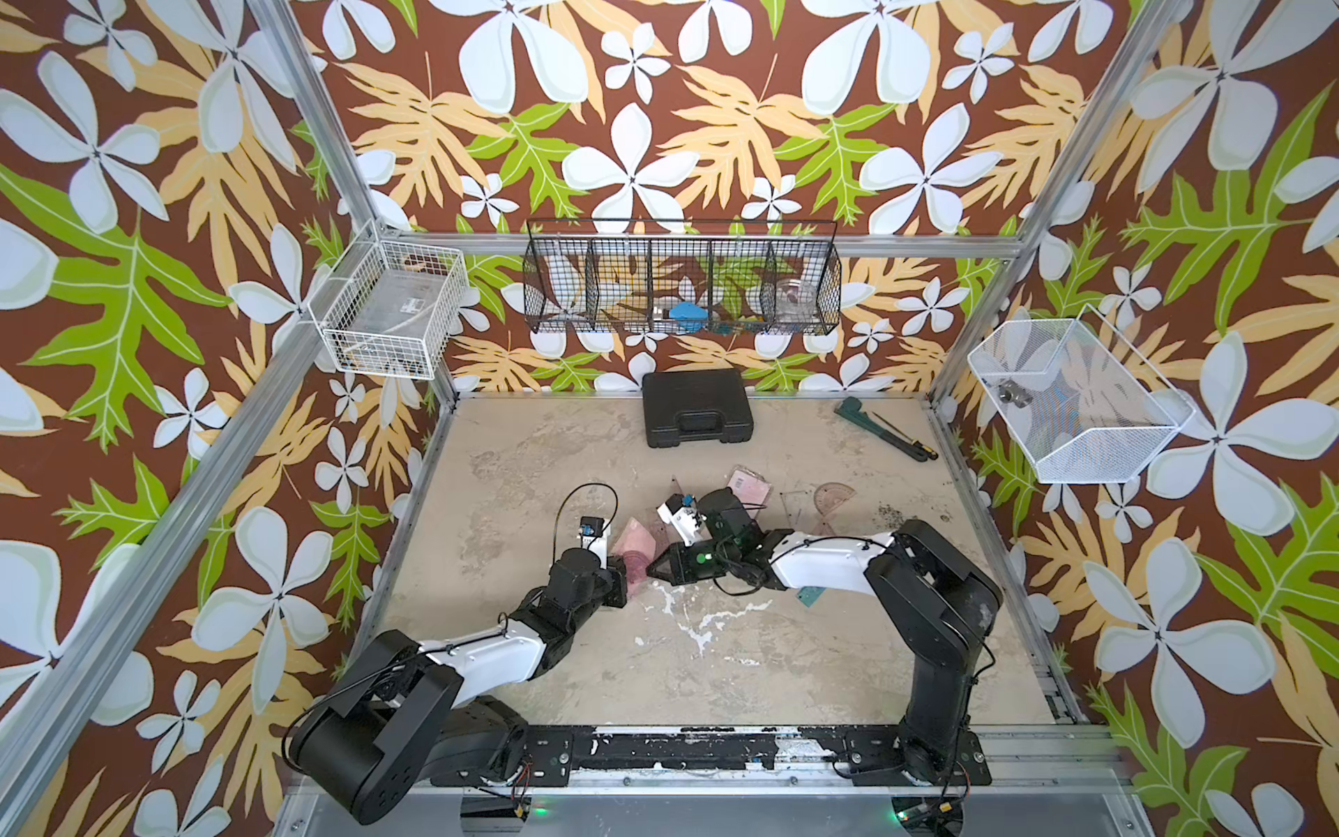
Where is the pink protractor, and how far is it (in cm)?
(828, 496), 105.3 cm
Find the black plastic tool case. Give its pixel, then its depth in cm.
(678, 404), 117.1 cm
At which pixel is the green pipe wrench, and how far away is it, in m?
(849, 407), 1.195 m
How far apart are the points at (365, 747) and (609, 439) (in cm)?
78.3
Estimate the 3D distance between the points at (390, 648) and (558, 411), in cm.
78.9
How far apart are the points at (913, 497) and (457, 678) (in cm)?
91.7
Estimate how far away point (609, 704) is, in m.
0.81
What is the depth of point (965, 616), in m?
0.50
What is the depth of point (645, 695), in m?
0.82
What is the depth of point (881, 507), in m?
1.04
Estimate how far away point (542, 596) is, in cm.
70.0
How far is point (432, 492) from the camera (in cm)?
106.3
